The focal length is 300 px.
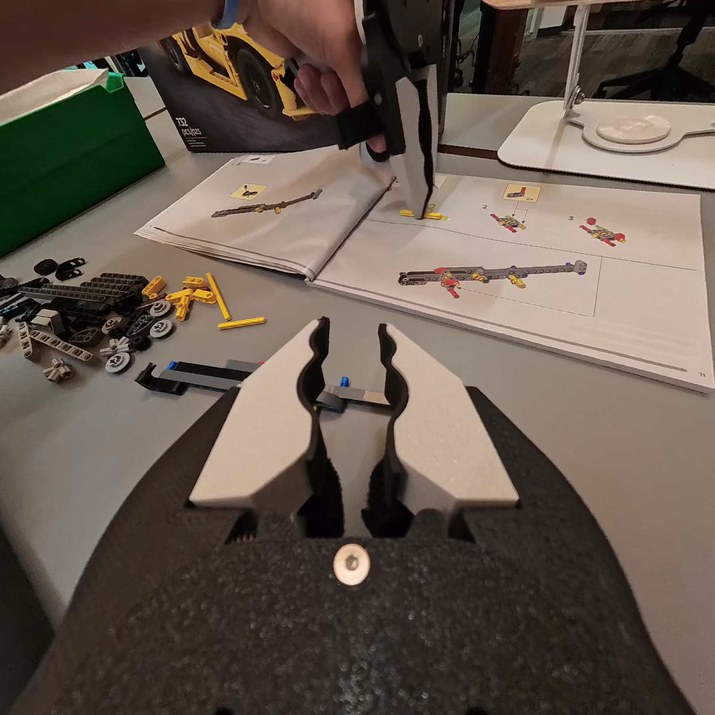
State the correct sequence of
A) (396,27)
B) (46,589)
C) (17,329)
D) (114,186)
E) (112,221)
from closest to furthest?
1. (46,589)
2. (396,27)
3. (17,329)
4. (112,221)
5. (114,186)

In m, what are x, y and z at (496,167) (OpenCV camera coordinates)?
(0.151, -0.206, 0.325)

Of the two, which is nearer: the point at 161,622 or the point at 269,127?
the point at 161,622

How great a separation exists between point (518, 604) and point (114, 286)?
37.3cm

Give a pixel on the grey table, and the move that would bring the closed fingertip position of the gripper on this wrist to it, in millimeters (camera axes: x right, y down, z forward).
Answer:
(580, 445), offset (120, 62, 8)

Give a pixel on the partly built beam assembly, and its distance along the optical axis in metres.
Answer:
[201,377], 0.214 metres

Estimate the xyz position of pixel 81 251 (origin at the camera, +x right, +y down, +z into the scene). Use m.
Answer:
(-0.325, -0.125, 0.354)

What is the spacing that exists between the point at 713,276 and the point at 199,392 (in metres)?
0.365

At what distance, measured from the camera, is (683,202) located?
0.245 meters

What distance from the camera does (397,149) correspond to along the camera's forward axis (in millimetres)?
221

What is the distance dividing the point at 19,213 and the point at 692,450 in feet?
2.148

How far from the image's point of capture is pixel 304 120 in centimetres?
38.1

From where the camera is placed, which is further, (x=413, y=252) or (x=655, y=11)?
(x=655, y=11)

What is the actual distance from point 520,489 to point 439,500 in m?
0.018

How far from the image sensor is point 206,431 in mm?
79

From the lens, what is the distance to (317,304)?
24.8cm

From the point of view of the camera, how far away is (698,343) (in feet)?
0.583

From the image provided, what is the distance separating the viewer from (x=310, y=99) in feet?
0.795

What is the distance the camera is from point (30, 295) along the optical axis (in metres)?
0.307
